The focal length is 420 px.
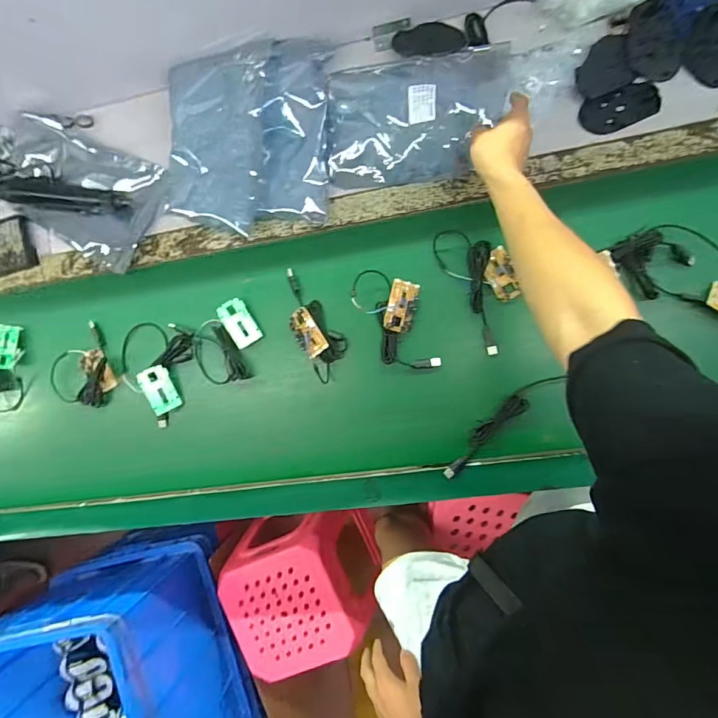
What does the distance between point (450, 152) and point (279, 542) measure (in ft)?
3.124

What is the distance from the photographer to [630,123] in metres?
0.656

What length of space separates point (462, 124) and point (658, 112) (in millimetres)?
310

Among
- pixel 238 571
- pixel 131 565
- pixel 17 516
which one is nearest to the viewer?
pixel 17 516

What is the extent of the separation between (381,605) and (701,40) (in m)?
1.053

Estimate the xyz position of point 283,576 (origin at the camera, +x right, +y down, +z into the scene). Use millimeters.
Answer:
(-186, 536, 1041)

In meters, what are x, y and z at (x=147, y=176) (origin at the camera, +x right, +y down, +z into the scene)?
(-0.377, -0.325, 0.752)

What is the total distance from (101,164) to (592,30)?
0.859 m

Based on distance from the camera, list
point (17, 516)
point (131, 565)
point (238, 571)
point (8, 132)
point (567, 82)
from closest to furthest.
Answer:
point (567, 82) → point (8, 132) → point (17, 516) → point (238, 571) → point (131, 565)

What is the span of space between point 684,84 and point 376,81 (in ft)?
1.558

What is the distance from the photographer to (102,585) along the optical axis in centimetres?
108.7

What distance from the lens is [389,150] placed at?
66.6 centimetres

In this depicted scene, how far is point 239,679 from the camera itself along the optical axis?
1.164 metres

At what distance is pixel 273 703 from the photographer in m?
1.115

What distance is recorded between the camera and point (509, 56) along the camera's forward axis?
25.15 inches

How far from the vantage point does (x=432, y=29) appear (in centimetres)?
68.4

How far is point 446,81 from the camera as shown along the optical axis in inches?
25.66

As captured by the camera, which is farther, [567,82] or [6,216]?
[6,216]

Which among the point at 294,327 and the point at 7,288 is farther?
the point at 7,288

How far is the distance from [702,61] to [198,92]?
0.782 meters

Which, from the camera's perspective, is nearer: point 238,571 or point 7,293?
point 7,293

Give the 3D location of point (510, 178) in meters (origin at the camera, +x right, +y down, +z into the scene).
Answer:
(0.178, -0.212, 0.496)

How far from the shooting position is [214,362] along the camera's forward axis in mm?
734
